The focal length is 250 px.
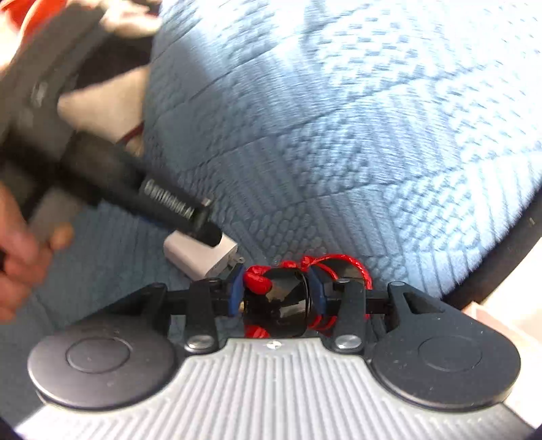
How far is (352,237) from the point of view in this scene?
0.198 metres

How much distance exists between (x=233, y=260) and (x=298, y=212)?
7.6 cm

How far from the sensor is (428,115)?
129 millimetres

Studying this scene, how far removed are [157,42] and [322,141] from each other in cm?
20.7

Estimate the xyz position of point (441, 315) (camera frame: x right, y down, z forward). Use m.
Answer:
(0.052, 0.033, 0.061)

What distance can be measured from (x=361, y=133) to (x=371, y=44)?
64mm

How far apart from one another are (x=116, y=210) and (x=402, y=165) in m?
0.286

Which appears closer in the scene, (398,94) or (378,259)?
(398,94)

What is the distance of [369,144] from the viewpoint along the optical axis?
0.524ft

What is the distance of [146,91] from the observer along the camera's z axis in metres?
0.234

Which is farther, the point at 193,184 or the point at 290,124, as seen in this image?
the point at 193,184

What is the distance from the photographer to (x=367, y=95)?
14.5cm

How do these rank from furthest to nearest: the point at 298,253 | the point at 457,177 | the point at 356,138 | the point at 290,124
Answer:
1. the point at 298,253
2. the point at 290,124
3. the point at 356,138
4. the point at 457,177

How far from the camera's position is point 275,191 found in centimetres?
21.9

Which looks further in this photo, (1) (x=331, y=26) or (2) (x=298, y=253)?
(2) (x=298, y=253)

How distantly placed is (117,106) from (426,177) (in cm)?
29.0

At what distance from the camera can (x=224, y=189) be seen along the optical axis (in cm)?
24.3

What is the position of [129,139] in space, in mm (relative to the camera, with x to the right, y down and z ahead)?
(-169, -83, 247)

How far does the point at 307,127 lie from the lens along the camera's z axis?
0.179 meters

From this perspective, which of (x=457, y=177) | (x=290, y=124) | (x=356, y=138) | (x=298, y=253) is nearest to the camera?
(x=457, y=177)

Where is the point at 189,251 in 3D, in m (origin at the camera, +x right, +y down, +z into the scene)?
(-0.079, 0.037, 0.218)

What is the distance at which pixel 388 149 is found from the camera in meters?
0.154

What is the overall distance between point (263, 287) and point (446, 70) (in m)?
0.164
